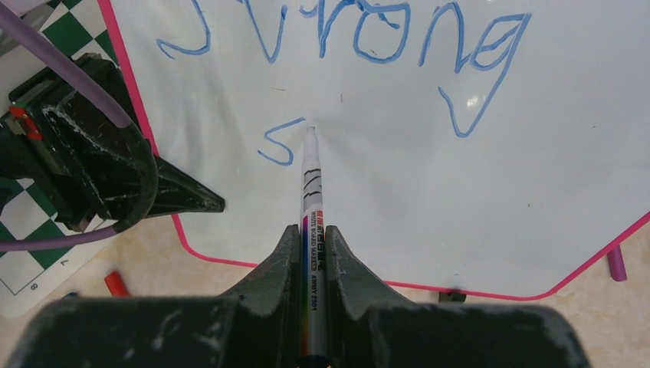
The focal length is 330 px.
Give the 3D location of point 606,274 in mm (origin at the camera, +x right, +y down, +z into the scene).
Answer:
(305, 95, 354)

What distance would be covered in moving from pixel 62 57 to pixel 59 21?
0.283 m

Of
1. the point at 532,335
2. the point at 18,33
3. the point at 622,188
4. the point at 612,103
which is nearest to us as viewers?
the point at 532,335

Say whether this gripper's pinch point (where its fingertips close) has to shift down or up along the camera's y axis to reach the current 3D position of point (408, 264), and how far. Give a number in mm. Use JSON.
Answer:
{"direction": "down", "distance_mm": 48}

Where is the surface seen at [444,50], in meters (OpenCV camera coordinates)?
(0.058, -0.066, 0.160)

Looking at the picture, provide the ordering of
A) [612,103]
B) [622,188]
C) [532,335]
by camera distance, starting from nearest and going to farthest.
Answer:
1. [532,335]
2. [612,103]
3. [622,188]

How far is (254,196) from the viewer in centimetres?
24.7

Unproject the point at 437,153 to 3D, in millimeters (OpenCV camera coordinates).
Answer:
(69, -20, 204)

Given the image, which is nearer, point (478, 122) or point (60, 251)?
point (478, 122)

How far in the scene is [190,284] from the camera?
33.2 cm

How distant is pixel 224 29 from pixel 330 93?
0.203 ft

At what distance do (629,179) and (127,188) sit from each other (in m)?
0.332

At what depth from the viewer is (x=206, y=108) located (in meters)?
0.195

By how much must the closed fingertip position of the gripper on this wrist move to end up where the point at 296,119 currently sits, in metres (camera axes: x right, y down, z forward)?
(-0.013, -0.060, 0.047)

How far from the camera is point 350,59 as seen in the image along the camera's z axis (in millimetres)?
167

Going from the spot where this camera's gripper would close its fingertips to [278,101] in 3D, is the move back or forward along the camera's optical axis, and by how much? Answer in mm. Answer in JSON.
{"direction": "forward", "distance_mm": 39}

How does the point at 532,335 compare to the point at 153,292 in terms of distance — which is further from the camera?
the point at 153,292

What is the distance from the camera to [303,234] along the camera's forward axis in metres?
0.127

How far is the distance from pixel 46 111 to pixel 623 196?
1.152 ft

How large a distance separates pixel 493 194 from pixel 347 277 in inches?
6.93

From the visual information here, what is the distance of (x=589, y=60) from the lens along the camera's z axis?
0.515 ft

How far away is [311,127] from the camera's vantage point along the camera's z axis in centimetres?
19.7

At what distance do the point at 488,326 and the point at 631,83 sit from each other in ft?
0.656

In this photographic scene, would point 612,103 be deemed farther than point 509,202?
No

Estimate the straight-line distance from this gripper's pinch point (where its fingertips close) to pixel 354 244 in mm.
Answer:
135

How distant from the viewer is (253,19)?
156 millimetres

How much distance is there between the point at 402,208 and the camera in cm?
24.2
